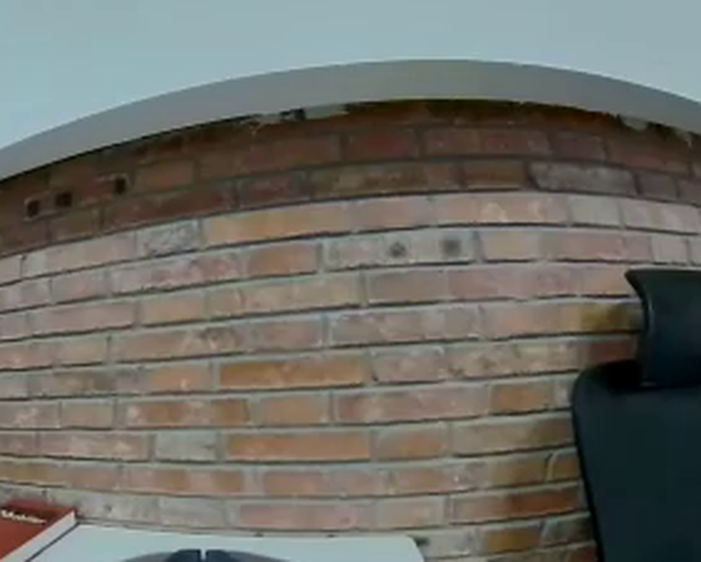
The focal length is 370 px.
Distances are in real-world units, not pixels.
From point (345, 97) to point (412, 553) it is 66 cm.
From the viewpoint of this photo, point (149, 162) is 56 cm away.
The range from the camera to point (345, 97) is 55 cm.
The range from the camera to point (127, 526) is 46 cm.
